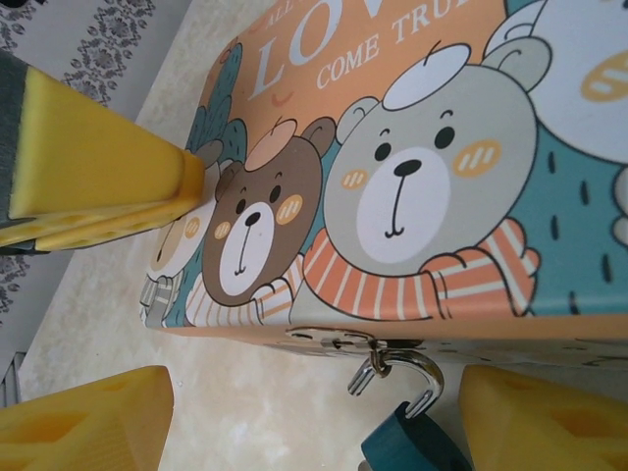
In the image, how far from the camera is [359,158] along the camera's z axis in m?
0.085

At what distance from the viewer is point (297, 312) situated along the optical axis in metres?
0.080

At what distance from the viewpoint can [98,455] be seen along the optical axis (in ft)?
0.206

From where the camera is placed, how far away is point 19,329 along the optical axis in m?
0.599

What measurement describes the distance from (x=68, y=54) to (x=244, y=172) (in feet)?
2.141

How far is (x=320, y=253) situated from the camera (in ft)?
0.269

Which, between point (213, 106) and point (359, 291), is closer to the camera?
point (359, 291)

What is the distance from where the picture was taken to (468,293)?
0.056 m

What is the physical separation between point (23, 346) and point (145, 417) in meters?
0.691

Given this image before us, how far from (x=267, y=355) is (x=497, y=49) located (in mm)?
163

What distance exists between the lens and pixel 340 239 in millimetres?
80

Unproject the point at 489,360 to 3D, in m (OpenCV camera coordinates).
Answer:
(0.048, 0.033, 0.106)

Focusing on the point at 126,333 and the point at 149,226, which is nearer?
the point at 149,226

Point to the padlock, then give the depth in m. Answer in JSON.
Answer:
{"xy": [412, 448], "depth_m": 0.103}

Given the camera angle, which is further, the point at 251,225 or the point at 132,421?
the point at 251,225

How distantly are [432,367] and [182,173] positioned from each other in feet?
0.281

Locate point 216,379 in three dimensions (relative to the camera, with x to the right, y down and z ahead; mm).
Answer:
(-54, 78, 214)

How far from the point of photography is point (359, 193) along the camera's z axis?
0.081m
